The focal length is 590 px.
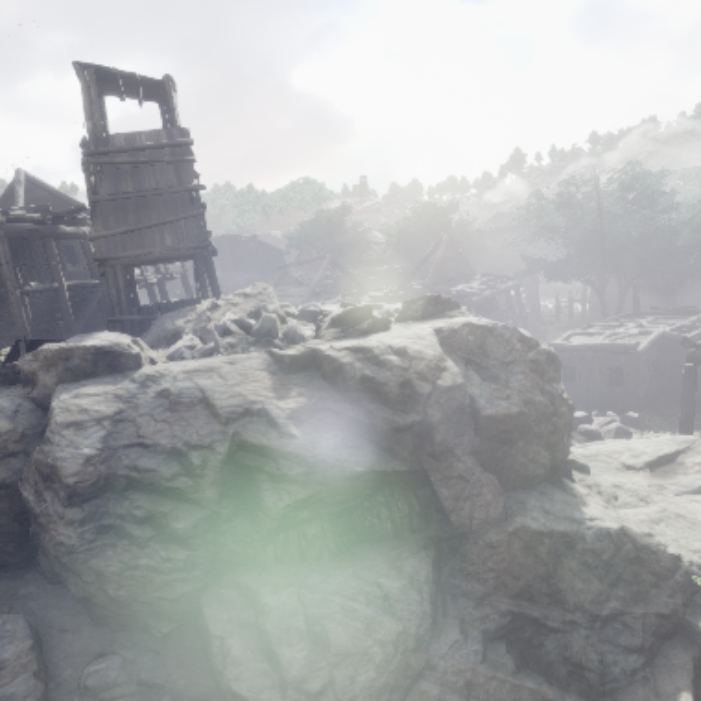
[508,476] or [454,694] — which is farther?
[508,476]

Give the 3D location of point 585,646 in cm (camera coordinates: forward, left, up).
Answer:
(972, -390, -492)

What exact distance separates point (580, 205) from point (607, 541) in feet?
122

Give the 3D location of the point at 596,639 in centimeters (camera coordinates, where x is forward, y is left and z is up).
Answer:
(988, -415, -487)

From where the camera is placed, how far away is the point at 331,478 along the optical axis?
401 inches

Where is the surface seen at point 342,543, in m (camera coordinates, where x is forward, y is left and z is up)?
(10.35, 0.14, -3.39)

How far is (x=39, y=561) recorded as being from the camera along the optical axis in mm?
11061

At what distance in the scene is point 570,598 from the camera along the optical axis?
398 inches

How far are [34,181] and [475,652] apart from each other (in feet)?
103

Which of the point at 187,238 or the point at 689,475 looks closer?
the point at 689,475

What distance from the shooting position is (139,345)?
12.8m

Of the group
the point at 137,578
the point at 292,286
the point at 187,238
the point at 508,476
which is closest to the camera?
the point at 137,578

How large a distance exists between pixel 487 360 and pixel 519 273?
3456 centimetres

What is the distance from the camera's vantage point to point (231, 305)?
17.5 m

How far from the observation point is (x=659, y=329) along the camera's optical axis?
2869cm

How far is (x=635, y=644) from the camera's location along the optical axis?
9781mm

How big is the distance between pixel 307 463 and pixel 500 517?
3.61 meters

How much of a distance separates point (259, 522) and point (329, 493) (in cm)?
130

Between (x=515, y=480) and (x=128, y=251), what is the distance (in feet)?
46.8

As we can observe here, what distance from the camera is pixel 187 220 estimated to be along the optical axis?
19912 mm

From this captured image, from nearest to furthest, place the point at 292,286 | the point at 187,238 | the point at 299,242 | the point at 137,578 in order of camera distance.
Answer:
the point at 137,578, the point at 187,238, the point at 292,286, the point at 299,242

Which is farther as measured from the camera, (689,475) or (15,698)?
(689,475)

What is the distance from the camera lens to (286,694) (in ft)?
26.4
